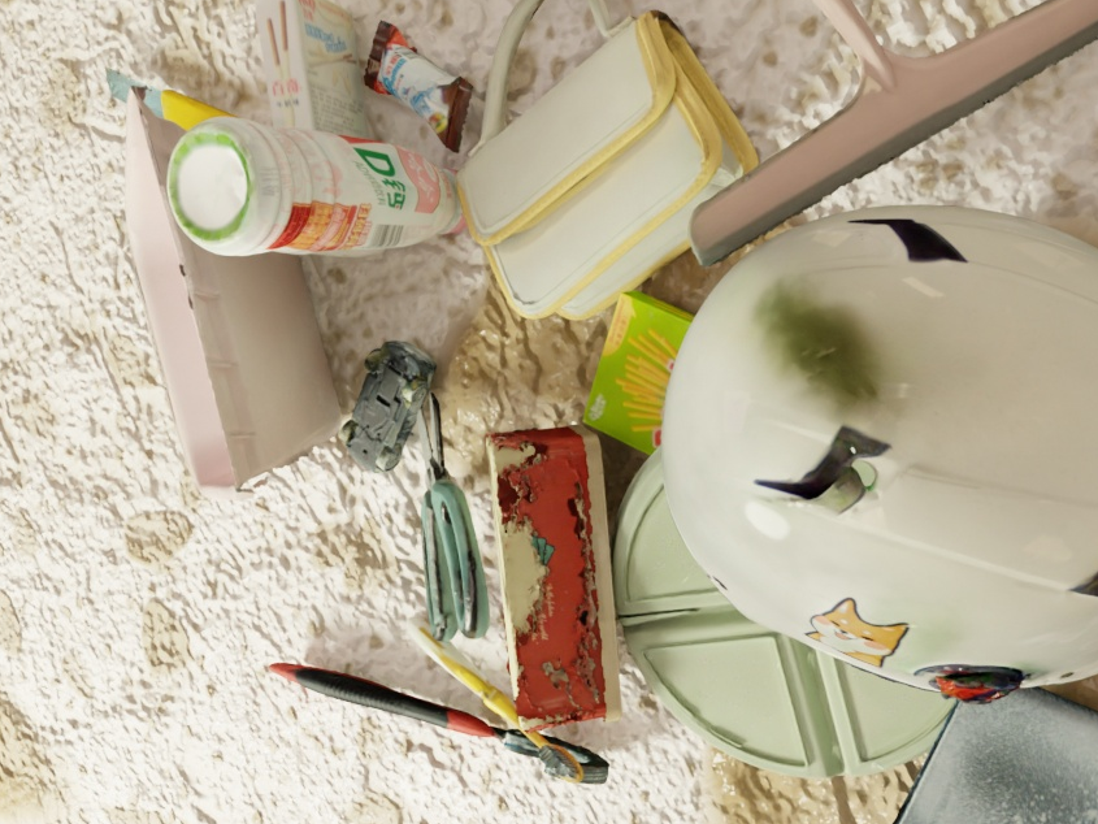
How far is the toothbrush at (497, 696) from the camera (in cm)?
74.2
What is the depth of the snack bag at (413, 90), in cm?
72.7
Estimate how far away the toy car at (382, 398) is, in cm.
77.2
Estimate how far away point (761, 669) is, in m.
0.642
